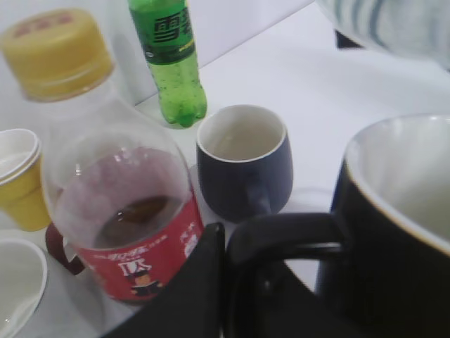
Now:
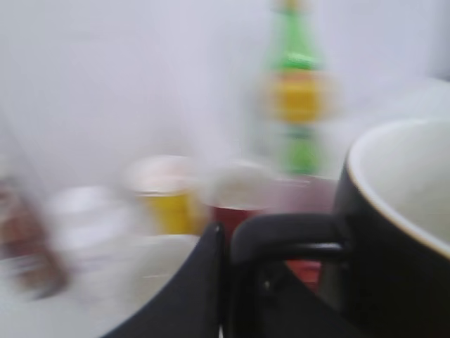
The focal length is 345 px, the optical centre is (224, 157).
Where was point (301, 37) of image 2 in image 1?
out of view
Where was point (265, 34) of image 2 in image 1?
out of view
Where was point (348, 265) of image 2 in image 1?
on the gripper
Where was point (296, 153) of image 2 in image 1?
[161, 100]
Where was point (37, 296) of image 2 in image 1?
out of view
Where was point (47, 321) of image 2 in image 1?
out of view
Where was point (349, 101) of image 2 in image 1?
[218, 29]
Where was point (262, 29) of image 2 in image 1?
out of view
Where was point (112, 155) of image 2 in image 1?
out of view
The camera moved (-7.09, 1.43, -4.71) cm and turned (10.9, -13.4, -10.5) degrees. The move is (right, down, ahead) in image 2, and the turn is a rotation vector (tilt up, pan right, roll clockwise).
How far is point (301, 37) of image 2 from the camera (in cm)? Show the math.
In image 1: out of view, so can't triangulate
Estimated depth ~ 46.3 cm
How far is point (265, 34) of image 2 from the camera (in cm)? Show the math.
In image 1: out of view, so can't triangulate
Estimated depth ~ 48.3 cm
